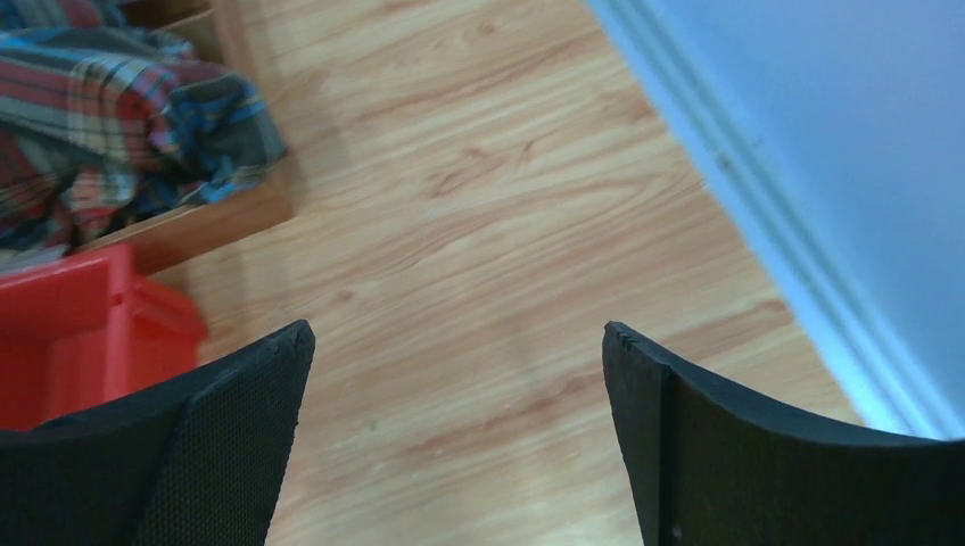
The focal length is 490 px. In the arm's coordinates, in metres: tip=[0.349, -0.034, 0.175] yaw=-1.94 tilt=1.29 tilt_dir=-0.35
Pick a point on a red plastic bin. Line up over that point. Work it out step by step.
Red plastic bin: at (91, 358)
Going straight down, the gripper lands at: (488, 411)
Error right in the image ≈ -0.267 m
Error up in the image ≈ 0.035 m
Image right, in the arm's axes = (cos(yaw), sin(yaw)) = (cos(-1.94), sin(-1.94)) = (-0.361, -0.933)
Image up, in the arm's axes = (-sin(yaw), cos(yaw)) = (0.933, -0.361)
Move = error right × image right + error up × image up = -0.267 × (-0.361, -0.933) + 0.035 × (0.933, -0.361) = (0.129, 0.236) m
Target = tip + move = (0.349, -0.034) + (0.129, 0.236) = (0.478, 0.202) m
Distance to move = √(0.129² + 0.236²) = 0.269 m
Lined up to begin with (within 0.02 m)? 0.269 ≥ 0.02, so no
